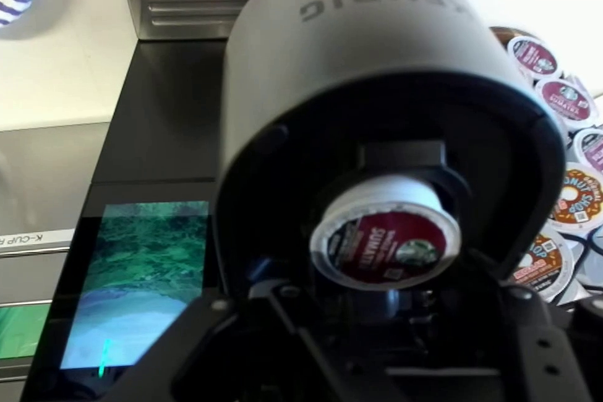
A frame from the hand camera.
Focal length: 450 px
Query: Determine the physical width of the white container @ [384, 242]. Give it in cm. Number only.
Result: 4.7
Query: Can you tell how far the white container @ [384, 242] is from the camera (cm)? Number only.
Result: 14.8
